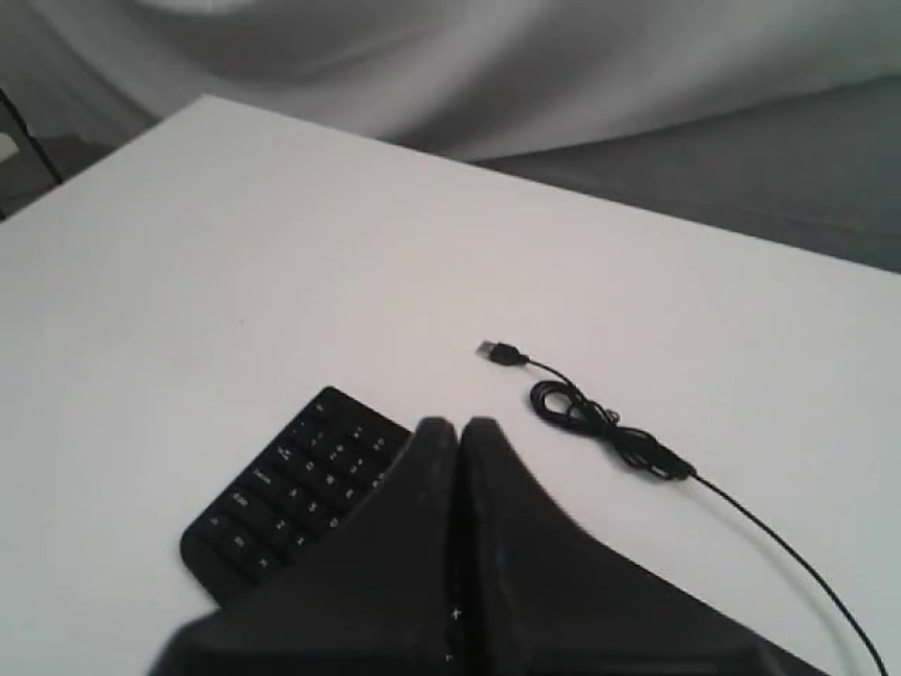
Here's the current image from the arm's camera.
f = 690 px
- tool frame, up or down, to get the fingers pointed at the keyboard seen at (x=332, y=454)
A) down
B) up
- A)
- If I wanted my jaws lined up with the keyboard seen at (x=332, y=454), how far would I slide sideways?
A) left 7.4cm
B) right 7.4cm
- A)
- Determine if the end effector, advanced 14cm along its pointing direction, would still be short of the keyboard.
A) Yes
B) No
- A)
